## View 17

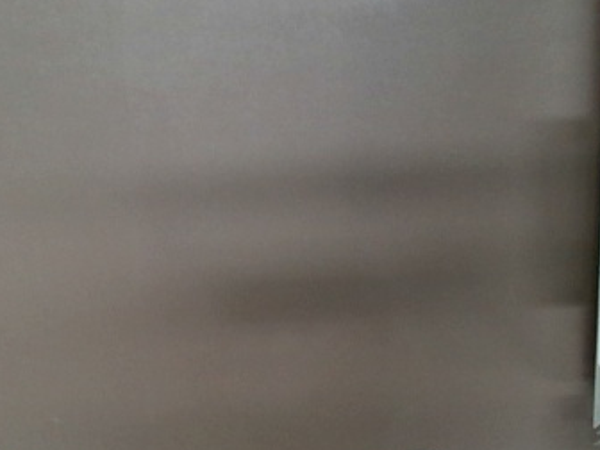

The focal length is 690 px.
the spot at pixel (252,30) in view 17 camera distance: 510 millimetres
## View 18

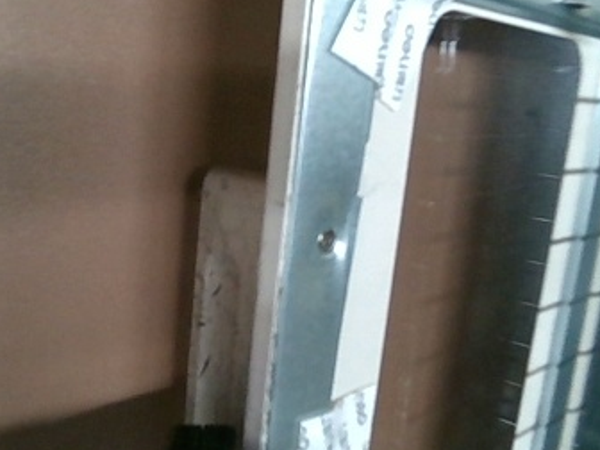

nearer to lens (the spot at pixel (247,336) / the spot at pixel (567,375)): the spot at pixel (247,336)
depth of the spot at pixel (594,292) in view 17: 561 millimetres
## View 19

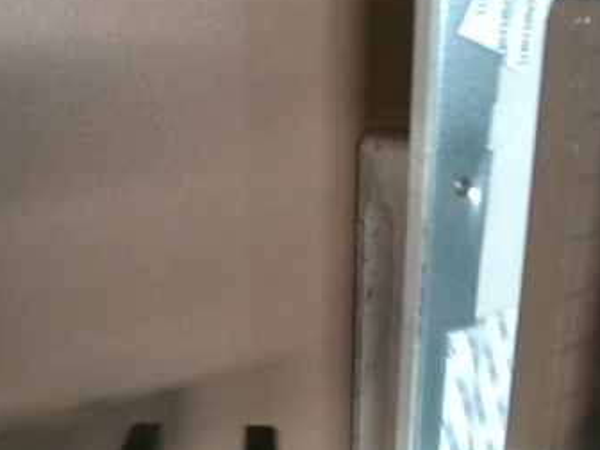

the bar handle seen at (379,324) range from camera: 205 millimetres
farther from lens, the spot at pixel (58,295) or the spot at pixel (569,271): the spot at pixel (569,271)
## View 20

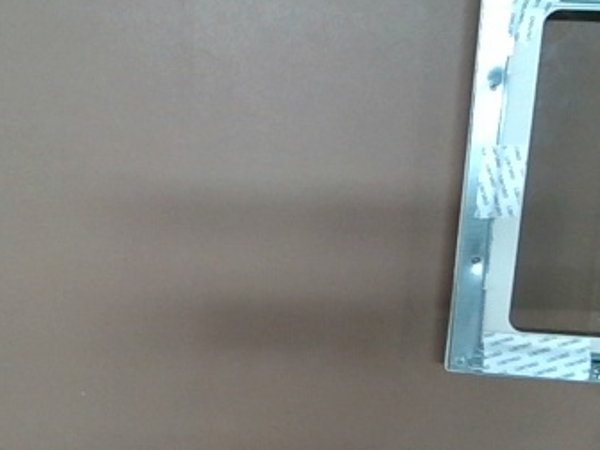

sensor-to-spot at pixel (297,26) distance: 495 millimetres
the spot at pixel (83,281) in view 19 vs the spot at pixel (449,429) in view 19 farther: the spot at pixel (449,429) in view 19
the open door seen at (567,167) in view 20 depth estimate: 517 millimetres
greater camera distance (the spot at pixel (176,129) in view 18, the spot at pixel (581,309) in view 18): the spot at pixel (581,309) in view 18
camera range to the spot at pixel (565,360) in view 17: 573 millimetres
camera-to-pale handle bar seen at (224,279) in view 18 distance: 162 millimetres
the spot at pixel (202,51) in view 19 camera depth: 164 millimetres
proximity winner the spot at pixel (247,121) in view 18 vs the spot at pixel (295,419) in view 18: the spot at pixel (295,419) in view 18
